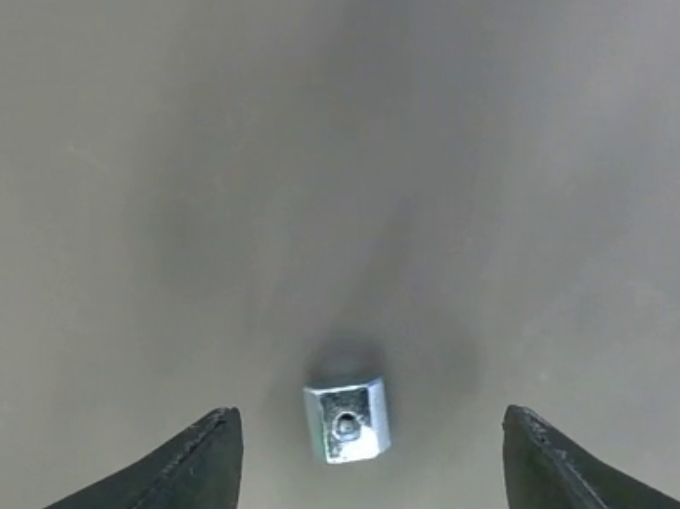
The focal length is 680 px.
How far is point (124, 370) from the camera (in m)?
0.164
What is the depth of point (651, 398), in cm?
17.0
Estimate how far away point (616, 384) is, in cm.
16.8
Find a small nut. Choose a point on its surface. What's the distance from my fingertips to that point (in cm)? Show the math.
Where the fingertips would meet: at (369, 423), depth ≈ 14.9 cm
Small nut: at (346, 414), depth ≈ 16.6 cm
Forward = object depth - fingertip depth = 16.6 - 14.9 = 1.7 cm
Right of the fingertips ≈ -0.5 cm
Down from the fingertips ≈ 0.0 cm
Distance = sqrt(forward^2 + right^2 + down^2) = sqrt(1.7^2 + (-0.5)^2 + 0.0^2) = 1.8 cm
